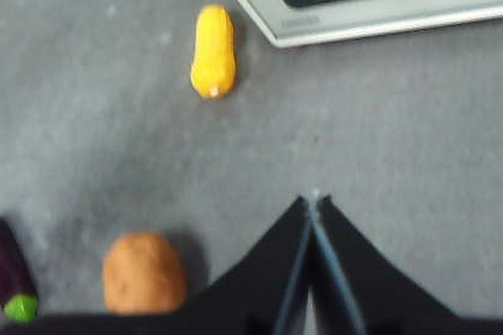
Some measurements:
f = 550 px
The orange-brown potato sideways from the fingers: how far? Say it as you would aloud. left one hundred thirty-six millimetres
How far forward until the jaws are level with the orange-brown potato? Say it as you would aloud. two hundred forty-nine millimetres
